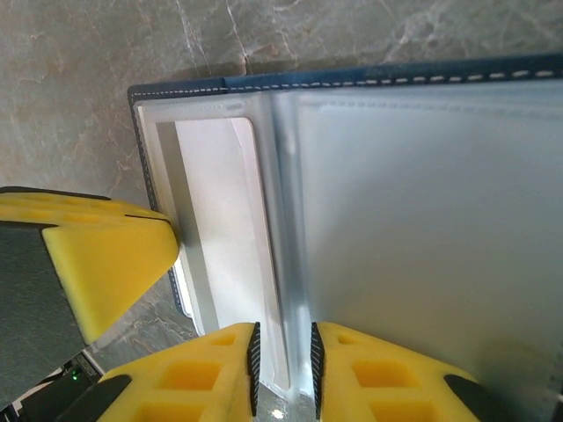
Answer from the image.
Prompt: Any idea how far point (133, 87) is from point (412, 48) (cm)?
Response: Roughly 11.2 centimetres in a straight line.

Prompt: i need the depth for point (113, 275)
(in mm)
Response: Roughly 102 millimetres.

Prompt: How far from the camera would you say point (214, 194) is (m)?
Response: Roughly 0.105 metres.

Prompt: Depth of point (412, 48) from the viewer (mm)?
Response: Somewhere near 65 millimetres.

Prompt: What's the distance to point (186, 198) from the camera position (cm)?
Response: I'd estimate 11.7 centimetres.

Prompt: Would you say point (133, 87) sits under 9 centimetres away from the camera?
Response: no

